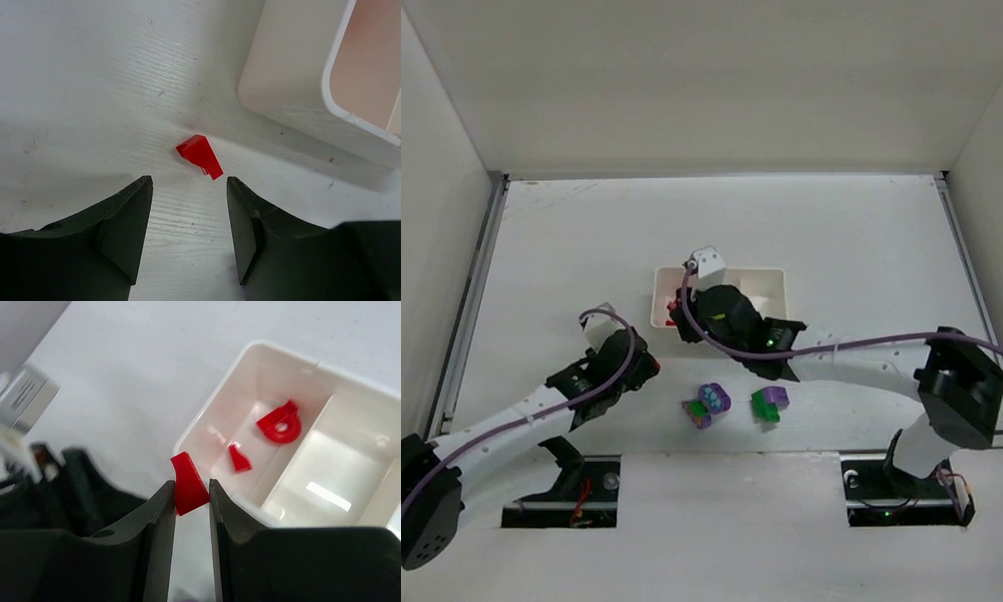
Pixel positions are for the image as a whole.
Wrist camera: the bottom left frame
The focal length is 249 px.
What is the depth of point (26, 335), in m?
0.475
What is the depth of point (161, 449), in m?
0.328
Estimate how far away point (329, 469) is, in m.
0.268
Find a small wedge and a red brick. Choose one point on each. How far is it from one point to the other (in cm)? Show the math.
Small wedge: at (239, 457), depth ≈ 28.5 cm
Red brick: at (187, 476), depth ≈ 14.0 cm
Difference in the image plane ≈ 5.2 cm
Depth difference = 28.5 - 14.0 = 14.5 cm
Straight-line distance = √(difference in the image plane² + depth difference²) = √(5.2² + 14.5²) = 15.4 cm
